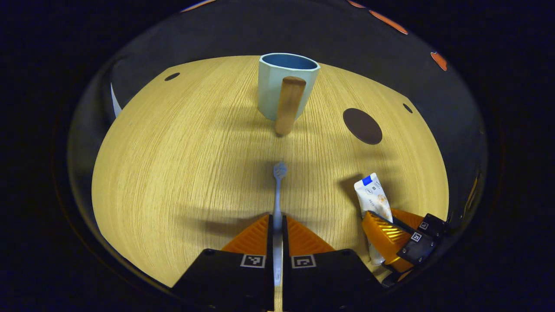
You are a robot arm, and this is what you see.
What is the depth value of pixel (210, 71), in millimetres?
316 millimetres.
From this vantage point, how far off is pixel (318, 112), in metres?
0.256 metres, roughly.
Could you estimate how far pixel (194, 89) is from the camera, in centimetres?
Roughly 27.0 centimetres.
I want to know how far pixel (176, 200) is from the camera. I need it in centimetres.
About 15.8 centimetres.
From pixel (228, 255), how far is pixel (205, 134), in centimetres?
Best guess: 20.6 centimetres.
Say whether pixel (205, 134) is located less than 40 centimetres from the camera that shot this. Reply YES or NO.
YES
